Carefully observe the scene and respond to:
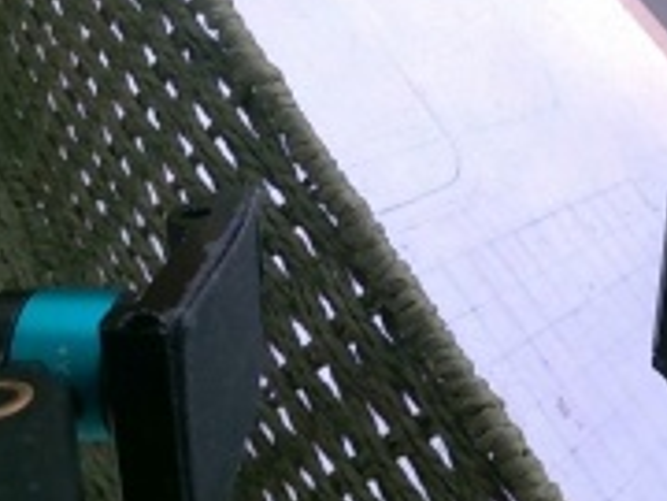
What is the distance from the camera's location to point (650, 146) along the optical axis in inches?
21.20

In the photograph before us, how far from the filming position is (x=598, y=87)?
21.54 inches

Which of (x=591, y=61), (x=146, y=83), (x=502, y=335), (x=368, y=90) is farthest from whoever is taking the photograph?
(x=591, y=61)

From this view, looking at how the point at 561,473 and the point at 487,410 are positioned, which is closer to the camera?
the point at 487,410

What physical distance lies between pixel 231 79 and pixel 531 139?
318 mm

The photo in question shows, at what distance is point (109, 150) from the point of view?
0.213 m

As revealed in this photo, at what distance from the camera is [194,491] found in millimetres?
75

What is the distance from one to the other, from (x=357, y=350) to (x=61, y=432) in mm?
102

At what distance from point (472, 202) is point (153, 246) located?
21.9 centimetres

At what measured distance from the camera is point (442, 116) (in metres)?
0.422

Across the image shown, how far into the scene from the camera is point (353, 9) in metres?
0.434

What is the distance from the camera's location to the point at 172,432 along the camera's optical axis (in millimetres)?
74

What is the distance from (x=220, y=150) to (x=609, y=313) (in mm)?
285

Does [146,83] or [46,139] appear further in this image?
[46,139]

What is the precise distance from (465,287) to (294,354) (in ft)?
0.619

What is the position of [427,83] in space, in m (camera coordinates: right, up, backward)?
(0.052, 0.091, -0.432)

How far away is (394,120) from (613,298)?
147 millimetres

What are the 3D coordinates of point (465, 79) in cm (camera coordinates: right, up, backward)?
(7.6, 9.8, -45.6)

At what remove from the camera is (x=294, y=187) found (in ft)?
0.545

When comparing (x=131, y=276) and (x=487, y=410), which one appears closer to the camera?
(x=487, y=410)

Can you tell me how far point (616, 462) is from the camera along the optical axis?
346 mm

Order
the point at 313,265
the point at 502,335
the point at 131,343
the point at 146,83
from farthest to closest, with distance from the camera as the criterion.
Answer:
the point at 502,335, the point at 146,83, the point at 313,265, the point at 131,343

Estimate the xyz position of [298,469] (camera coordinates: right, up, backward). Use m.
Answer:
(-0.008, -0.050, -0.189)
